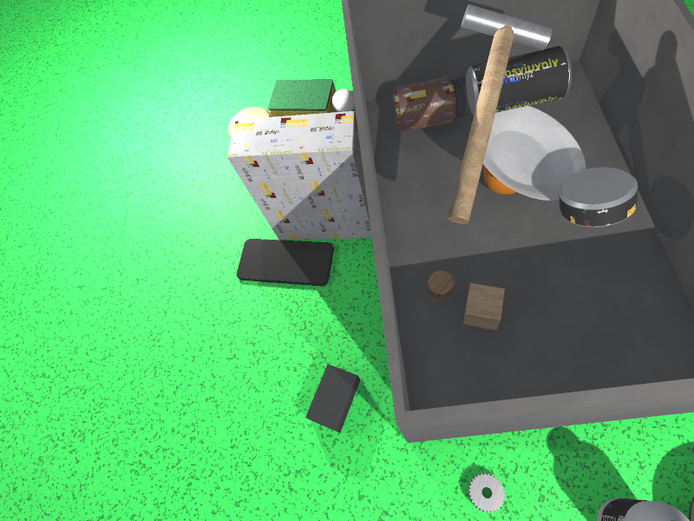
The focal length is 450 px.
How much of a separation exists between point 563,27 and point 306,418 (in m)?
0.72

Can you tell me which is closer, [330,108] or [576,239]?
[576,239]

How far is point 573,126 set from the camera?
740mm

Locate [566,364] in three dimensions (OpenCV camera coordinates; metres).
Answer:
(0.284, 0.134, 0.585)

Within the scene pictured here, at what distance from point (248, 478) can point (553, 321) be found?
45.6cm

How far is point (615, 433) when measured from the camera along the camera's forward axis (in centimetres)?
54.4

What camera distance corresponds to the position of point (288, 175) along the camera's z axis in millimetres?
579

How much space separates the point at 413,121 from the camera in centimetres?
74.7

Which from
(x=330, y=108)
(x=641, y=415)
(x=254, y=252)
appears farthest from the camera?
(x=330, y=108)

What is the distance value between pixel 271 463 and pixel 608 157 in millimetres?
673

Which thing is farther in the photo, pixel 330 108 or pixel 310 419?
pixel 330 108

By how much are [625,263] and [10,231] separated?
104.4cm

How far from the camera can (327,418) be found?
22.81 inches

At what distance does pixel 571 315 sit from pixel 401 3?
512 millimetres

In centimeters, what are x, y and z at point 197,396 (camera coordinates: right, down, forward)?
(-21.6, 19.6, 65.1)

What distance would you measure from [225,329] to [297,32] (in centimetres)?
65.4

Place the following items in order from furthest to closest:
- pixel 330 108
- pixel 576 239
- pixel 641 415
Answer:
pixel 330 108, pixel 576 239, pixel 641 415

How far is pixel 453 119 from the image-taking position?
2.470 feet

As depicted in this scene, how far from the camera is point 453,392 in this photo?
593 millimetres

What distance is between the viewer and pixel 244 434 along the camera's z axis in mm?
616

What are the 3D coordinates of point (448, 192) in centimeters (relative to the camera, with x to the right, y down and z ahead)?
(16.2, -10.9, 72.6)

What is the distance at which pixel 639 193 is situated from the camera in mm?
670
